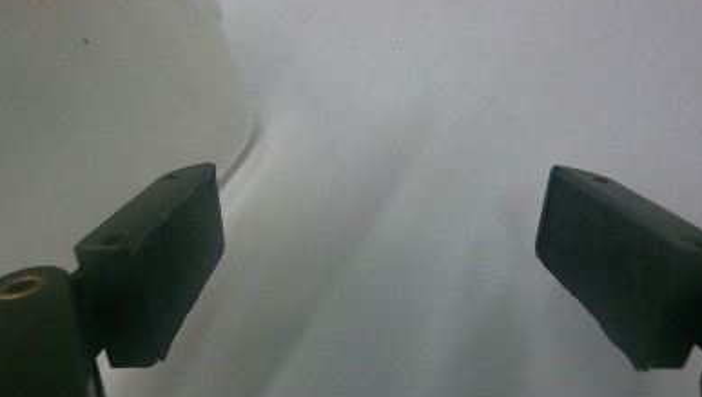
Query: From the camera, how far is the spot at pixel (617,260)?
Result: 74 millimetres from the camera.
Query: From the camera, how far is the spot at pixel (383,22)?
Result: 179 millimetres from the camera.
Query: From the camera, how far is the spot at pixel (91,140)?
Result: 93 millimetres from the camera.
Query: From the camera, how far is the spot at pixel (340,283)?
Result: 124 millimetres from the camera.
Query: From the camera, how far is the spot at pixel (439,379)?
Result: 107 millimetres from the camera.
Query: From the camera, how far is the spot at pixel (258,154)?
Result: 153 millimetres from the camera.
